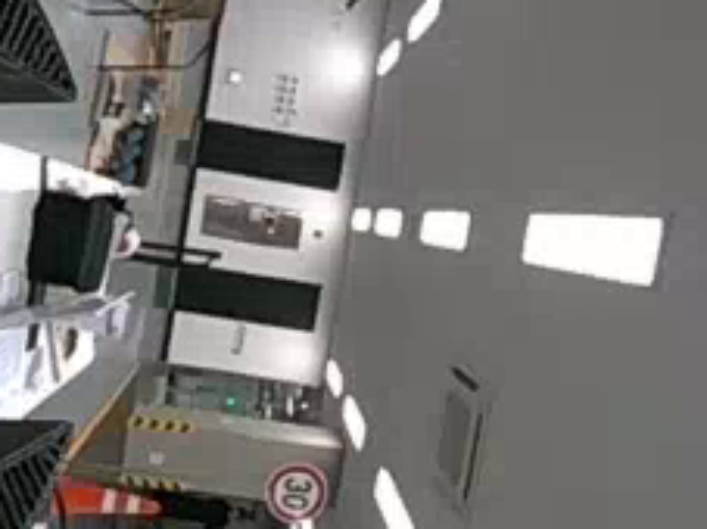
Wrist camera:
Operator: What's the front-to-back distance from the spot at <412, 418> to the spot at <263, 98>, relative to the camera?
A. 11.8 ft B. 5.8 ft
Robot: A
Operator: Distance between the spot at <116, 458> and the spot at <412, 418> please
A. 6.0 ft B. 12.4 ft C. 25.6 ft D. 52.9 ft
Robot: B
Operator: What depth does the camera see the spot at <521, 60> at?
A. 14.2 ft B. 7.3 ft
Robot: A
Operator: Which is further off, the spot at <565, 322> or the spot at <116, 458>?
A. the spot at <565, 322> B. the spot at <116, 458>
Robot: B
